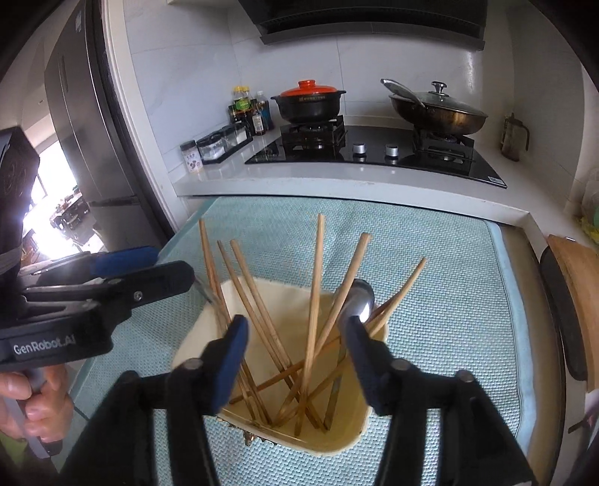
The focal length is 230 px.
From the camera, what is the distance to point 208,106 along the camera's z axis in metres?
0.73

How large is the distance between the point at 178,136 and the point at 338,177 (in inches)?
22.93

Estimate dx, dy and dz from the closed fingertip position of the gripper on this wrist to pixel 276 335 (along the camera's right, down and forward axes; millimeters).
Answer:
(-20, 39, 87)

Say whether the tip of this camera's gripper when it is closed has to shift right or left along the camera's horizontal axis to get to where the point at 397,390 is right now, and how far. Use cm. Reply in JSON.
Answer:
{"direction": "right", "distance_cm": 3.5}

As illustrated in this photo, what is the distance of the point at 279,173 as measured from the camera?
55.4cm

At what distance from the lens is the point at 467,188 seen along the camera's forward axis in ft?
1.32

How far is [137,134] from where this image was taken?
49.0 centimetres

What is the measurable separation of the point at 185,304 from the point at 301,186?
36.6 centimetres

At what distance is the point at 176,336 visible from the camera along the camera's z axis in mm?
328

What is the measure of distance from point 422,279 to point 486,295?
0.411 feet

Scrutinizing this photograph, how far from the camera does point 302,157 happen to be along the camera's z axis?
1.990 feet

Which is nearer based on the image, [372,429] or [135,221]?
[372,429]

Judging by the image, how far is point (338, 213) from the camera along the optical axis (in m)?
0.48

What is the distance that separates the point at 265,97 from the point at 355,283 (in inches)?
41.62

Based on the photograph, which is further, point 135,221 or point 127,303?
point 135,221

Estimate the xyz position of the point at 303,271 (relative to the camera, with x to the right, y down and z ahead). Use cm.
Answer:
(1.2, 2.2, 39.0)

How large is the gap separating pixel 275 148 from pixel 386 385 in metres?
0.76

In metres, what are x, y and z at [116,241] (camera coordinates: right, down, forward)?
(-1.164, -0.112, 1.162)

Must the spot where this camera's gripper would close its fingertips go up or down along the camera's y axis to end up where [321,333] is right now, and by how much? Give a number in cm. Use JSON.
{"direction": "down", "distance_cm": 2.5}

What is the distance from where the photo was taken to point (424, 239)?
392 millimetres

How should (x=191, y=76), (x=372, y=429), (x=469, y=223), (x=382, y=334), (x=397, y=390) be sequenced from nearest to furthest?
(x=397, y=390), (x=382, y=334), (x=372, y=429), (x=469, y=223), (x=191, y=76)

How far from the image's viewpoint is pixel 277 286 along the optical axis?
0.21 metres

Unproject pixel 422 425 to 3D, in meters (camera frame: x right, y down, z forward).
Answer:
(0.036, 0.048, 0.045)

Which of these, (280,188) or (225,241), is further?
(280,188)

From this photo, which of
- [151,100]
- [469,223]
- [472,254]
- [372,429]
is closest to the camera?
[372,429]

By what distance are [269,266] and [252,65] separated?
1.00 metres

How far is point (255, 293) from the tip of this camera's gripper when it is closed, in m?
0.10
